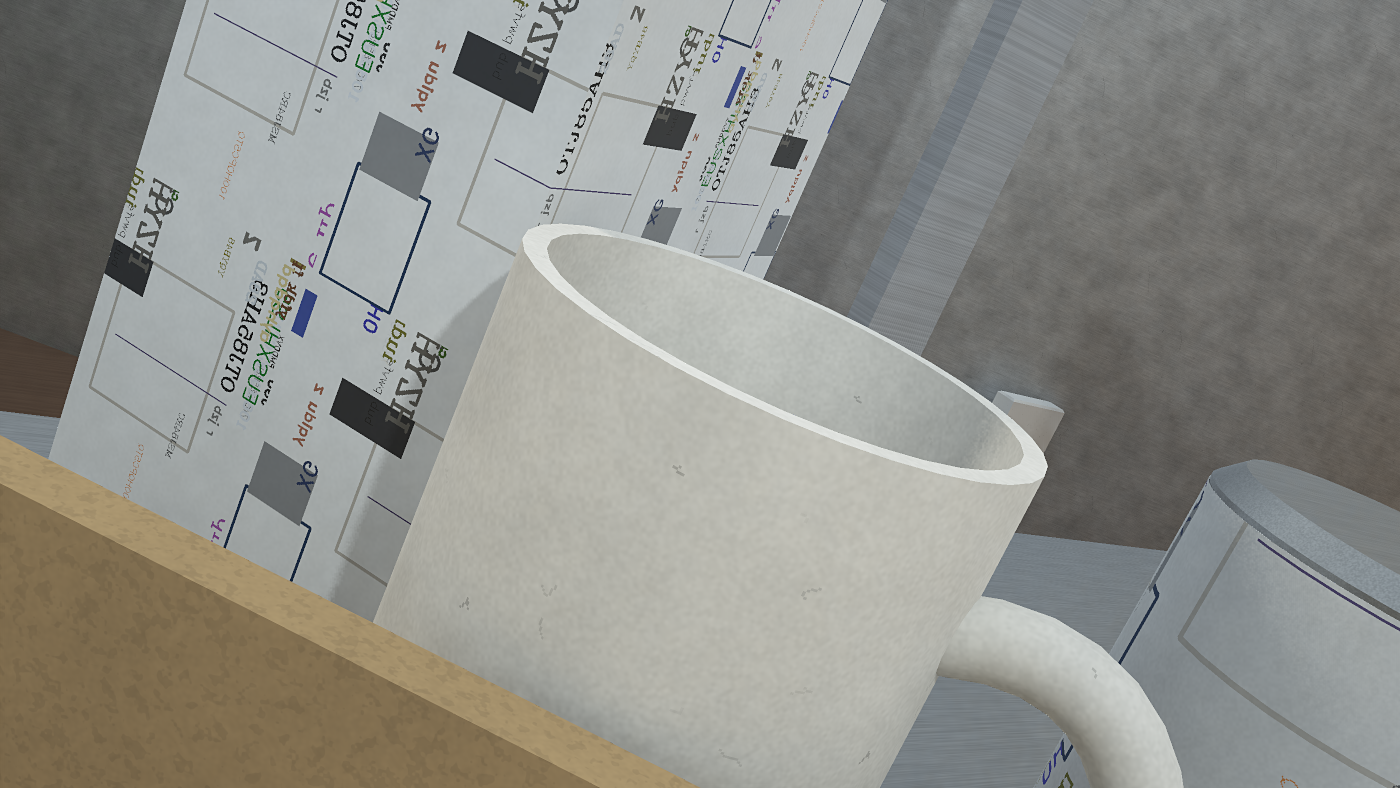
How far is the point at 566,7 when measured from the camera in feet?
0.571

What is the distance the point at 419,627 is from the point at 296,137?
81mm

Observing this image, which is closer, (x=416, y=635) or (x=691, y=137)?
(x=416, y=635)

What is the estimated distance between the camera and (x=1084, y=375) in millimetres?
2552

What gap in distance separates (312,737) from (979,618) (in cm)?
7.3

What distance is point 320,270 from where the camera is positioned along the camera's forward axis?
0.194 m

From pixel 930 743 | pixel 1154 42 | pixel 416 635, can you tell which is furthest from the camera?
pixel 1154 42

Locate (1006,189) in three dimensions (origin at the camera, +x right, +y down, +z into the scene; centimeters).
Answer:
(55.7, -37.2, 244.1)

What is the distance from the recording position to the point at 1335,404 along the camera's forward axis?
8.482 ft

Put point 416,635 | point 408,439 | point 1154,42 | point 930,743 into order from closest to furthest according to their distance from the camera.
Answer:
point 416,635 < point 408,439 < point 930,743 < point 1154,42

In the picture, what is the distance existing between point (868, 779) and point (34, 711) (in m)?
0.089

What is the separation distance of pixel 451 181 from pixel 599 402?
63 millimetres

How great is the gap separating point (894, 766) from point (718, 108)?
0.176 metres

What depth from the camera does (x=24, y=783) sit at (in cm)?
13.8

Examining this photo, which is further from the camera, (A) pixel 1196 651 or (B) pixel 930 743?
(B) pixel 930 743

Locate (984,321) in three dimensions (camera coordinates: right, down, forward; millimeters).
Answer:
(533, -136, 2514)

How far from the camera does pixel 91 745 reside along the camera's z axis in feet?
0.445

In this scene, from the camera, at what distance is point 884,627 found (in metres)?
0.140

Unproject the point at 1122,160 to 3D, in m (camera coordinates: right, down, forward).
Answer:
(0.765, -0.423, 2.432)

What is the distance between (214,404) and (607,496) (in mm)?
96

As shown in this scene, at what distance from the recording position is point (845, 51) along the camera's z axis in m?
0.248

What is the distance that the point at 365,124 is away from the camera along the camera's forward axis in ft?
0.617

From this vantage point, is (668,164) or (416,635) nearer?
(416,635)
